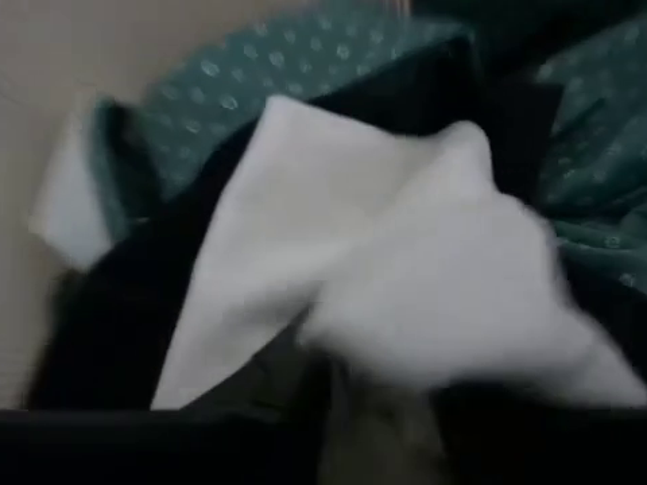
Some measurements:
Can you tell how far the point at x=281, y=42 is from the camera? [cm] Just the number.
13.6
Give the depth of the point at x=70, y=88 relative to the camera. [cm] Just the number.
16.3
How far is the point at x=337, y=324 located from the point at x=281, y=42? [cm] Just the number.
9.4
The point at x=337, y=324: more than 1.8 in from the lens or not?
yes
